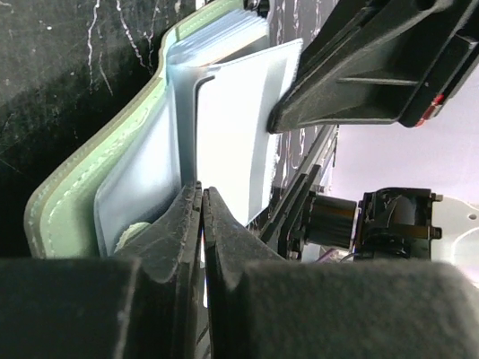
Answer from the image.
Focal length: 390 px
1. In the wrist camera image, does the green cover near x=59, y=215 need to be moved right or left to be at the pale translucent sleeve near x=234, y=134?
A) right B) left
A
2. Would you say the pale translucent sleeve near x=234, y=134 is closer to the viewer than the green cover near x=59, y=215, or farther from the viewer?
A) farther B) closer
A
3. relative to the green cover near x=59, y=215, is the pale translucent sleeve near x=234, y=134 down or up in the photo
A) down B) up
B
